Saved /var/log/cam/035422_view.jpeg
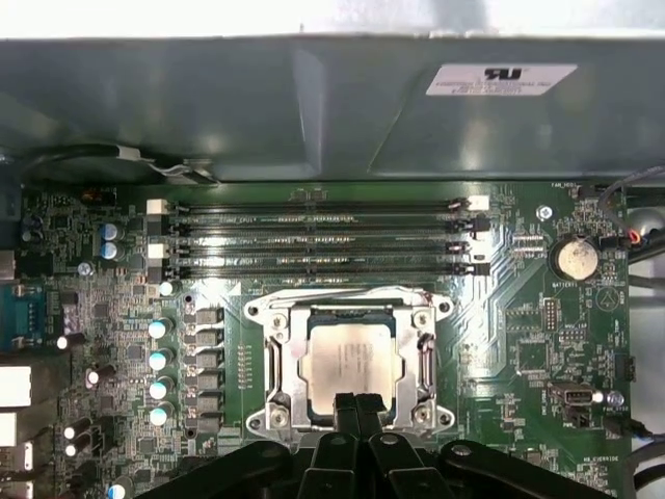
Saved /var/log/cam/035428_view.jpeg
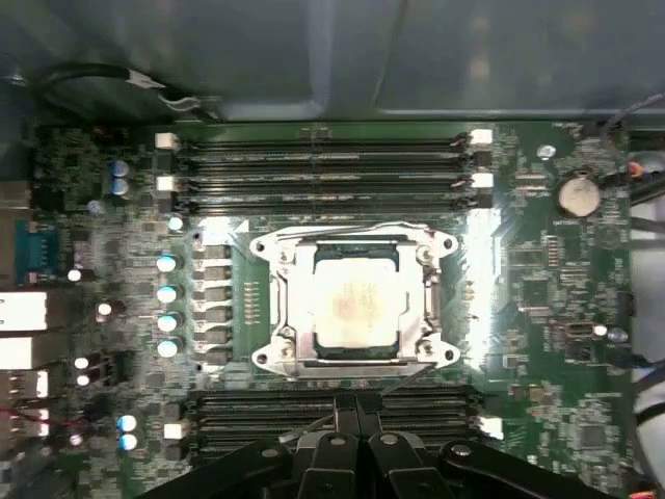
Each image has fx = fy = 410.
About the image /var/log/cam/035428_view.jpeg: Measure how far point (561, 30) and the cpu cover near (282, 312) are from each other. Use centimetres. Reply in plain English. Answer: From point (561, 30) to the cpu cover near (282, 312) it is 16 centimeters.
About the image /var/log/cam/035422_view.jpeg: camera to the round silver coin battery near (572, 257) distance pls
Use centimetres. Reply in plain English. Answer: The estimated depth of the round silver coin battery near (572, 257) from the camera is 20 centimeters.
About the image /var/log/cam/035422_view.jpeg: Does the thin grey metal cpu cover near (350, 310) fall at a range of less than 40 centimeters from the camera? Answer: yes
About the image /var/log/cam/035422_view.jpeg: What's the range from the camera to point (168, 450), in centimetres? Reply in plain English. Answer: Point (168, 450) has a depth from the camera of 20 centimeters.
